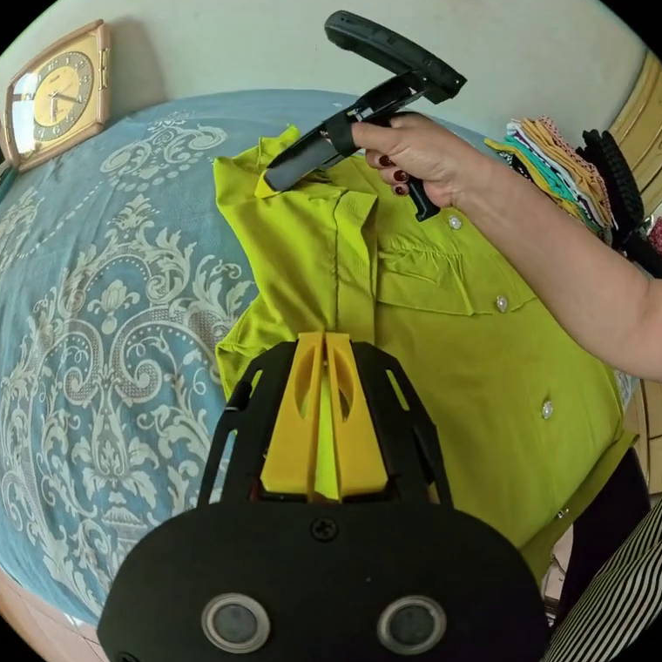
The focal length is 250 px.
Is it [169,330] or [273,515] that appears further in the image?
[169,330]

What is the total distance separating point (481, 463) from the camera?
8.51 inches

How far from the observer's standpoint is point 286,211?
27.6 centimetres

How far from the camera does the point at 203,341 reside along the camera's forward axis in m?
0.23

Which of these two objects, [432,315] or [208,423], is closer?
[208,423]

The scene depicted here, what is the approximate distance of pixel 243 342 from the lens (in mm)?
224

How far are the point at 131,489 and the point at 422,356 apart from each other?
327mm

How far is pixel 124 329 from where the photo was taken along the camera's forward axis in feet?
0.69

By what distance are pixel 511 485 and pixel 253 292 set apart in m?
0.38

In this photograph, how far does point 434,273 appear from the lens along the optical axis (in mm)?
314

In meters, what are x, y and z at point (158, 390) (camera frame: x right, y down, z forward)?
(-0.166, 0.055, 0.196)

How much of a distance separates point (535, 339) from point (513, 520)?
0.874 ft

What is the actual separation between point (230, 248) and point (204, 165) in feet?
0.76

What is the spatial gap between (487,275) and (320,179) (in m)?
0.29

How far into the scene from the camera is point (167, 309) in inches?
9.12

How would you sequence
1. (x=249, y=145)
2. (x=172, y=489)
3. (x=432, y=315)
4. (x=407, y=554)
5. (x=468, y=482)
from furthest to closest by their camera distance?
(x=249, y=145) > (x=432, y=315) > (x=468, y=482) > (x=172, y=489) > (x=407, y=554)

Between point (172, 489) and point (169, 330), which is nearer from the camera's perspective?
point (172, 489)

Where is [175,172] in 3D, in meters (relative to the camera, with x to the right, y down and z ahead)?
(-0.270, -0.284, 0.329)

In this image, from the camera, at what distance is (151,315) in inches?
8.87

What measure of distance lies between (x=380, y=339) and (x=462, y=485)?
182 millimetres

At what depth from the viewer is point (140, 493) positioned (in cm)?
14.9

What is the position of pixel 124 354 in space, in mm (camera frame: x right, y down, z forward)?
(-218, 21, 201)

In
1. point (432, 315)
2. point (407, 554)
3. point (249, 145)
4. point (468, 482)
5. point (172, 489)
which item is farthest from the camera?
point (249, 145)
